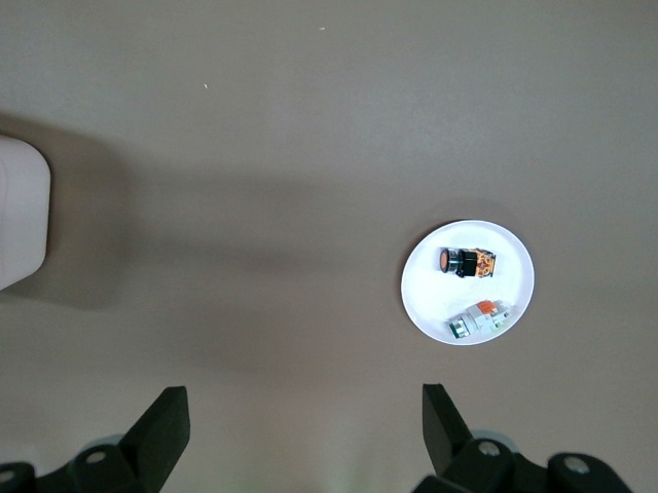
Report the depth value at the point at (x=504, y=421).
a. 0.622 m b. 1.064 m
a.
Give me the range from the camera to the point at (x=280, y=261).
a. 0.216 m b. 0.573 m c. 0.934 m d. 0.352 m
b.
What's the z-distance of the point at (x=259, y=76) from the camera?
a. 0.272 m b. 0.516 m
b.
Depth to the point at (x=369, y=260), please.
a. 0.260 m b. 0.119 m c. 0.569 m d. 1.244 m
c.
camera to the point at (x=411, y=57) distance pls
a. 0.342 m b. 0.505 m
b.
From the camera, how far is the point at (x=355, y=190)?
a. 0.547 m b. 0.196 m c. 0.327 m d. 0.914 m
a.
